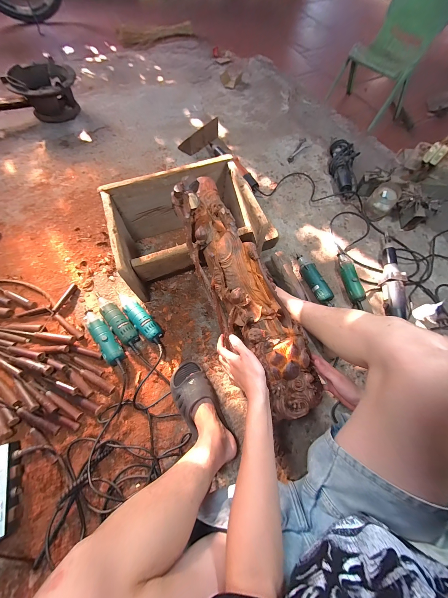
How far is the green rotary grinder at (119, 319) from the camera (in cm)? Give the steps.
Opposite edges: (98, 297), (135, 344)
Physical size ≈ 18.4 cm
Apparent size = √((135 - 98)² + (344 - 297)²) = 60 px
Focal length ≈ 220 px
Depth = focal length · physical size / apparent size = 220 · 18.4 / 60 = 67.5 cm
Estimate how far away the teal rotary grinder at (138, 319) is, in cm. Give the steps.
Opposite edges: (119, 294), (160, 342)
Physical size ≈ 19.8 cm
Apparent size = √((160 - 119)² + (342 - 294)²) = 63 px
Depth = focal length · physical size / apparent size = 220 · 19.8 / 63 = 69.1 cm
